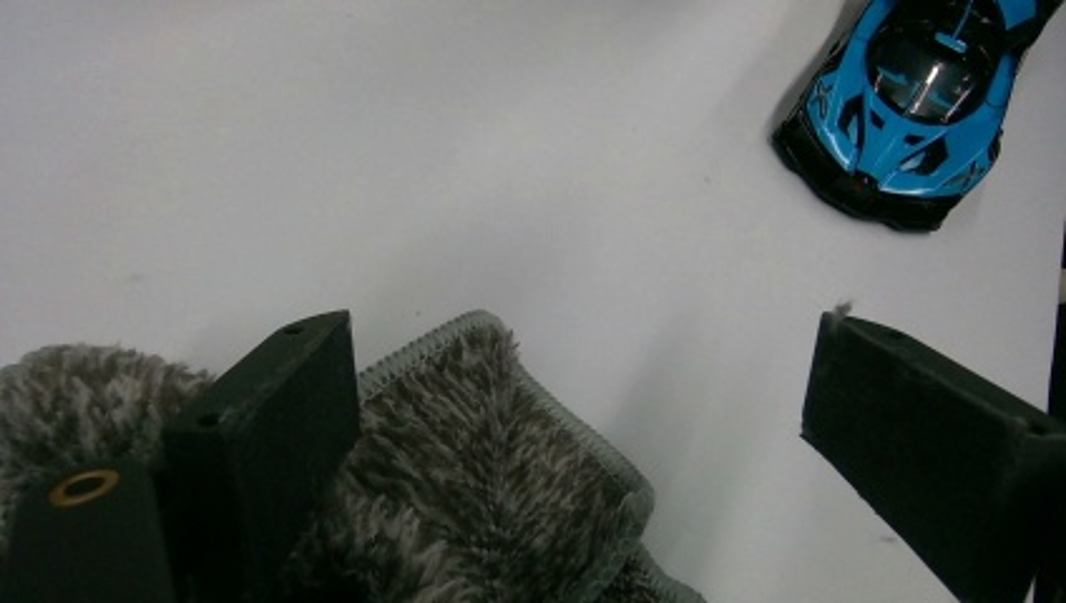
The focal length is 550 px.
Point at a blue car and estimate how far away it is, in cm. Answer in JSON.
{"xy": [886, 136], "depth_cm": 18.8}
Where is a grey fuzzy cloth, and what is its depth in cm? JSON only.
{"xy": [486, 508], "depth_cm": 11.3}
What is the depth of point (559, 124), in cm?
20.2
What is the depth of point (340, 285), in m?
0.163
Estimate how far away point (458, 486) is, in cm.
11.4
